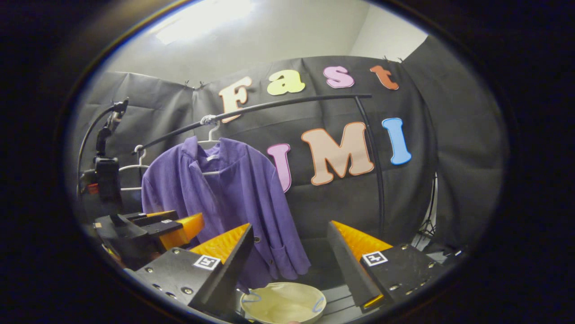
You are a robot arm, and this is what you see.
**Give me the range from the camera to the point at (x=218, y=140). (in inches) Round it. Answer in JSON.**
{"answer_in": 32}

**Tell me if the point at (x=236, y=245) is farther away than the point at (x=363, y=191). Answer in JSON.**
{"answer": false}

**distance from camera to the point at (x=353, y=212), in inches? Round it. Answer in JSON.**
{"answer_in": 26}

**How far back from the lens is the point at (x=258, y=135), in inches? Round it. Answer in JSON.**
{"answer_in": 30}

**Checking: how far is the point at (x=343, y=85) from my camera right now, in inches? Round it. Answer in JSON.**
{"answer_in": 28}

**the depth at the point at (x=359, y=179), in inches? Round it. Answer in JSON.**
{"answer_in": 27}

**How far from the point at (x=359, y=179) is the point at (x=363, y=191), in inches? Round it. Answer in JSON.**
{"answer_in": 3}

